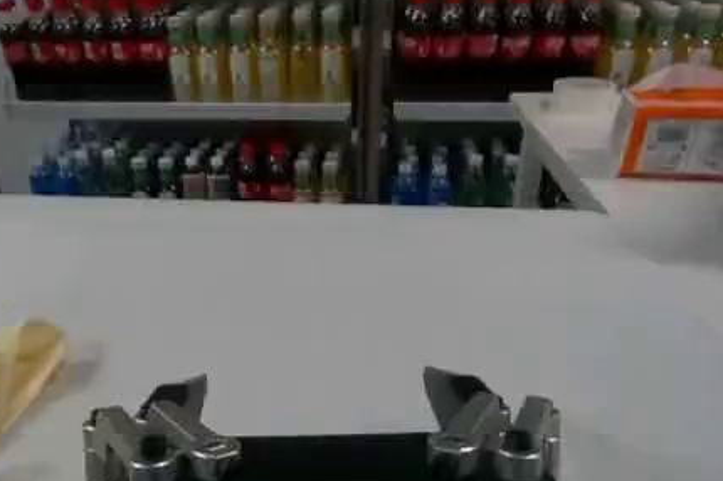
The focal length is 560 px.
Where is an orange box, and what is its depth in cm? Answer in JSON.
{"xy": [691, 133], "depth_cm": 62.7}
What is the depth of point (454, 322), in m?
0.417
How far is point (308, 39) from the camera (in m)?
1.269
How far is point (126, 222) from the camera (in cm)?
58.5
